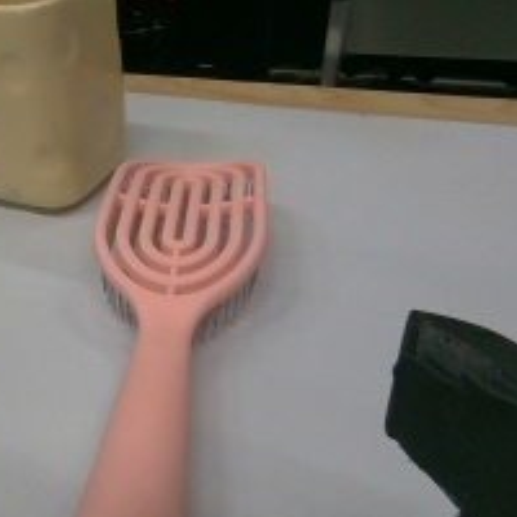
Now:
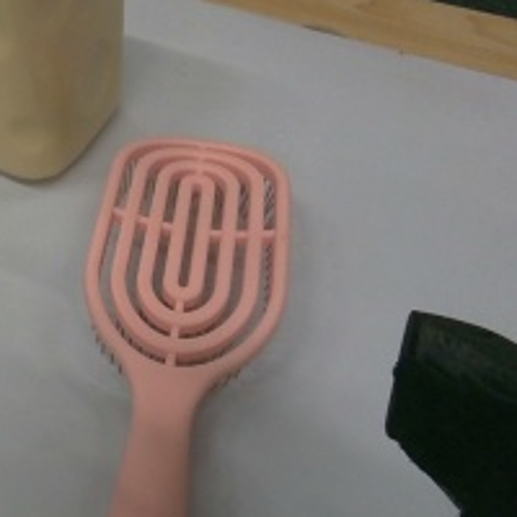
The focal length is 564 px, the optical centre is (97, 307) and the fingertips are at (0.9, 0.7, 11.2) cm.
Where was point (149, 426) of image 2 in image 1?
[153, 337]
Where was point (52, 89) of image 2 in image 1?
[67, 120]
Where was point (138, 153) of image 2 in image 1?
[137, 166]
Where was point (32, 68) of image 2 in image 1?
[50, 100]
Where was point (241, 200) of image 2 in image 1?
[225, 185]
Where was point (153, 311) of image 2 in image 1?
[155, 258]
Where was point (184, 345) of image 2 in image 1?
[182, 278]
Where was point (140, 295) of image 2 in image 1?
[143, 249]
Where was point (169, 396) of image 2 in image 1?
[170, 317]
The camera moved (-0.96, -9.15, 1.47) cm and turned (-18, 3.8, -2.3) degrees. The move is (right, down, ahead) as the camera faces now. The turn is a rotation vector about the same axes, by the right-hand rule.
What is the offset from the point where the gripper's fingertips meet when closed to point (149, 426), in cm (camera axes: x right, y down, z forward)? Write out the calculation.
Same point in image 1: (153, 337)
Lens distortion: small
With the camera's turn undone = (153, 337) rotated by (18, -3.8, 2.3) degrees = (119, 158)
Parallax in y = 158 - 426 = -268 px
Pixels from centre = 158 - 307 = -149 px
Depth = (focal length * move down - pixels from centre * move ahead) / parallax = (564 * (-9.15) - (-149) * 1.47) / (-268) = (-5160.6 - (-219.03)) / (-268) = -4941.57 / (-268) = 18.4 cm
Right of the camera = (x - centre x) * depth / focal length = (149 - 97) * 18.4 / 564 = 1.7 cm
Down from the camera = (y - centre y) * depth / focal length = (426 - 307) * 18.4 / 564 = 3.9 cm
Offset = (right, down, depth) - fingertips = (1.7, 3.9, 18.4) - (0.9, 0.7, 11.2) = (0.8, 3.2, 7.2) cm
Is that point where the fingertips would close? no
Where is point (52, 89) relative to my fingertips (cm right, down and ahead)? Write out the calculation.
Same point in image 1: (67, 120)
Lens distortion: small
With the camera's turn undone = (67, 120) rotated by (18, -3.8, 2.3) degrees = (33, -112)
Parallax in y = -112 - 89 = -201 px
Pixels from centre = -112 - 307 = -419 px
Depth = (focal length * move down - pixels from centre * move ahead) / parallax = (564 * (-9.15) - (-419) * 1.47) / (-201) = (-5160.6 - (-615.93)) / (-201) = -4544.67 / (-201) = 22.6 cm
Right of the camera = (x - centre x) * depth / focal length = (52 - 97) * 22.6 / 564 = -1.8 cm
Down from the camera = (y - centre y) * depth / focal length = (89 - 307) * 22.6 / 564 = -8.7 cm
Offset = (right, down, depth) - fingertips = (-1.8, -8.7, 22.6) - (0.9, 0.7, 11.2) = (-2.7, -9.4, 11.4) cm
Is that point where the fingertips would close? no
